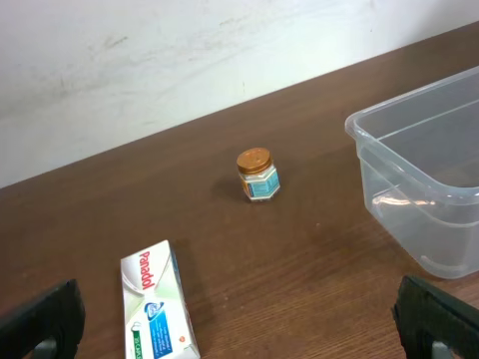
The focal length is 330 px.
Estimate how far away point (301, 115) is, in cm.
52.5
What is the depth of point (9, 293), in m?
0.364
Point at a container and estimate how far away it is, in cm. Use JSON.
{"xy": [459, 141], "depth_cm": 32.9}
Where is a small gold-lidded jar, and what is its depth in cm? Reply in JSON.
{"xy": [257, 171], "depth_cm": 36.0}
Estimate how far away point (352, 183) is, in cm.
36.4
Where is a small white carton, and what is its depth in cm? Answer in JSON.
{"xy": [158, 329], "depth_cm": 24.8}
